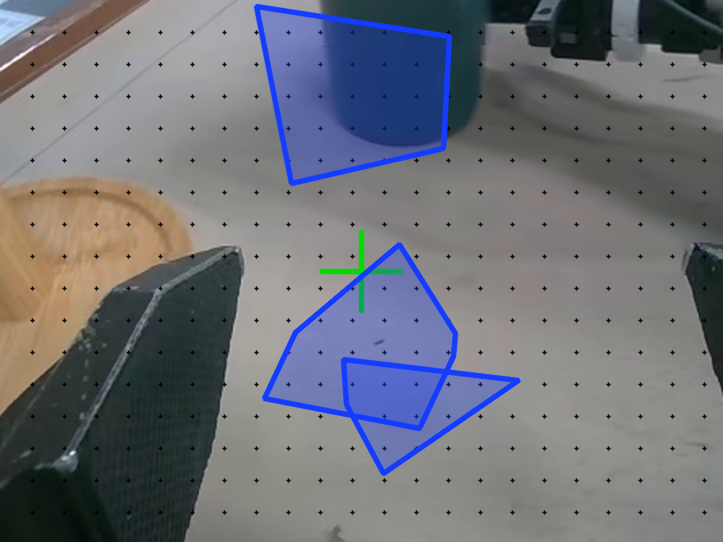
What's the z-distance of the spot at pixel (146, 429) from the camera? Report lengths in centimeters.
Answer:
7.0
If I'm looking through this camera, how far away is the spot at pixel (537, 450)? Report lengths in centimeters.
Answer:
19.2
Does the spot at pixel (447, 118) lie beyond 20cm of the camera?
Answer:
yes
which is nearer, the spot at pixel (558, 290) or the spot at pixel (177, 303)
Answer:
spot at pixel (177, 303)
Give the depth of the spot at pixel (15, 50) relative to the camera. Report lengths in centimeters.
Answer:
35.8
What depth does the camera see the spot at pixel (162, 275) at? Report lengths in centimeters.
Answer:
8.3
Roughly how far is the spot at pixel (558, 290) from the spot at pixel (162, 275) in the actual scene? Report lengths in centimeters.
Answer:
17.8
